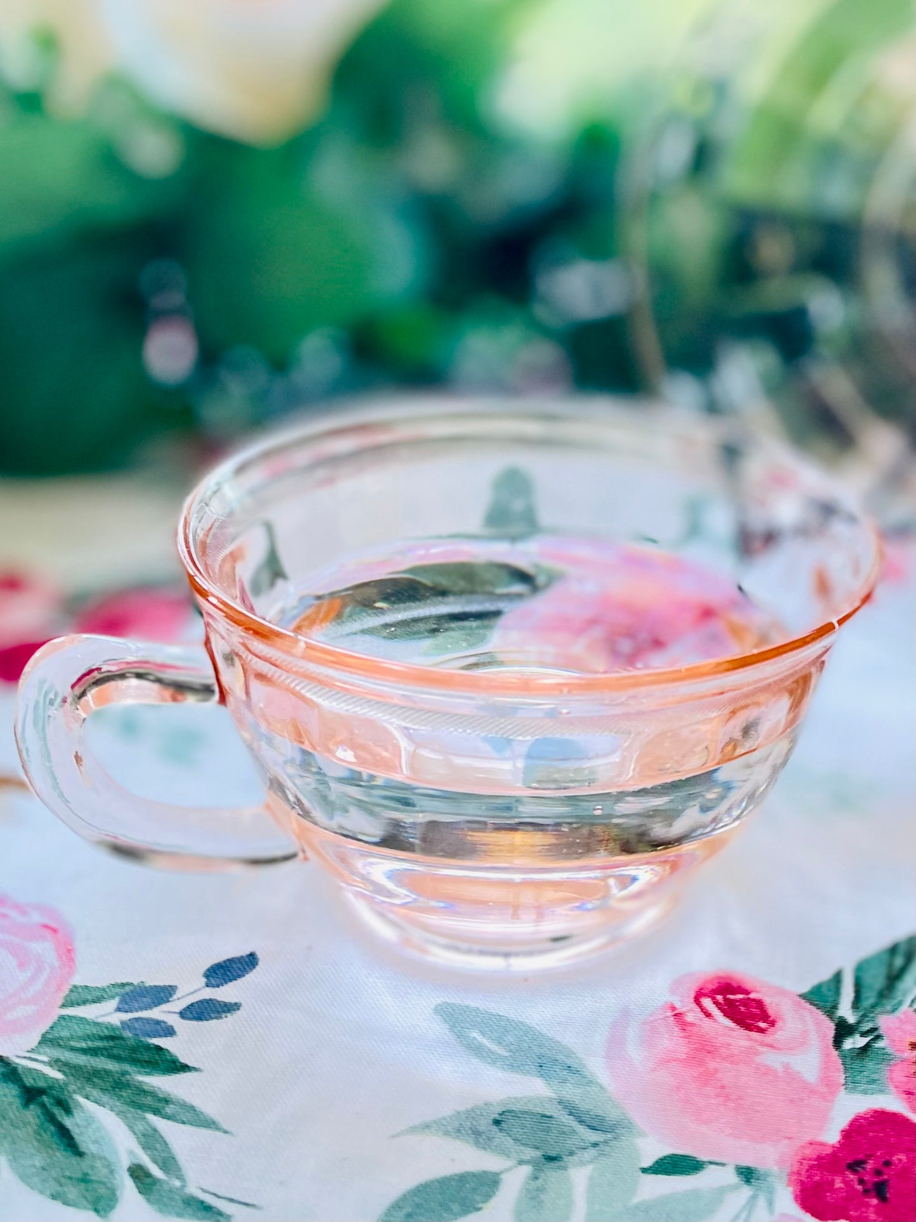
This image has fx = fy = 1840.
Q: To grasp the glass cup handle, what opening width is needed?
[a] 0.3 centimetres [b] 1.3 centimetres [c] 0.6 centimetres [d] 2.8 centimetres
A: d
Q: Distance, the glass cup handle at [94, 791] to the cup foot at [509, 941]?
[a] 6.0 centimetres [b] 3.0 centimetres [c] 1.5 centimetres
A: a
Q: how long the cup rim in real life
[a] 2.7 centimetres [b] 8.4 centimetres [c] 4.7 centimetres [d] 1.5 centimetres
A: b
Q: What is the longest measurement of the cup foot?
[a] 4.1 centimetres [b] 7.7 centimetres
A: a
